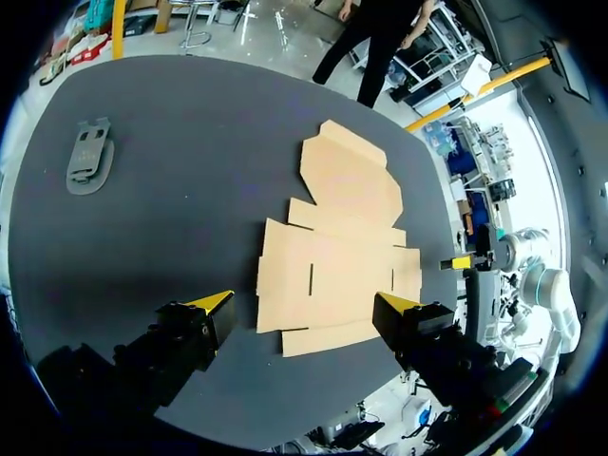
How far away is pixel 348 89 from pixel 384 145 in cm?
193.5

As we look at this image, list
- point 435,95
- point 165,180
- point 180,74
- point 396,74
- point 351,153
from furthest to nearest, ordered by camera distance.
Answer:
point 435,95
point 396,74
point 351,153
point 180,74
point 165,180

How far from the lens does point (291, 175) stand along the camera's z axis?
0.288 metres

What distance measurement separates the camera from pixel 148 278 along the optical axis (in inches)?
6.39

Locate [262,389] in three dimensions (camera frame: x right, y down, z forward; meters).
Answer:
(-0.056, 0.218, 0.192)

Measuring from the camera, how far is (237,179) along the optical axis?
24.4 centimetres

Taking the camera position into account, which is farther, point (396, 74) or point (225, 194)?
point (396, 74)

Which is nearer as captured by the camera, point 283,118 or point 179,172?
point 179,172

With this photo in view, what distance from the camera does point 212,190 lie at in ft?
0.735

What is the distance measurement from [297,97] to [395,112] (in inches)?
111.40

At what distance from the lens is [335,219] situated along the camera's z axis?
311 mm

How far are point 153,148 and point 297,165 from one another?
21.2 cm

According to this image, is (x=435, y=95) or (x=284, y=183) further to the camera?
(x=435, y=95)

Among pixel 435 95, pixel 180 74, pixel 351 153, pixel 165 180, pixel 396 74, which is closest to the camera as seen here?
pixel 165 180

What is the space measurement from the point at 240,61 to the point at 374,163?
5.371ft

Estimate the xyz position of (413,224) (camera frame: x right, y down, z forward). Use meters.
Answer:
(0.268, 0.005, 0.447)

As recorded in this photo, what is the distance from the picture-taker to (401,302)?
3.52 inches

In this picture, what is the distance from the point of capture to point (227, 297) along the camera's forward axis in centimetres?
9.4

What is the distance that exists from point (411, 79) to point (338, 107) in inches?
130.73

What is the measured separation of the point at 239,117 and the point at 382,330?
0.312 meters

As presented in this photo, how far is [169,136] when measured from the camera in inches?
7.97

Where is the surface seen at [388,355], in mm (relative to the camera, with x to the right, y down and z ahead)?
(167, 269, 316)

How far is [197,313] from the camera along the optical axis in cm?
6.6
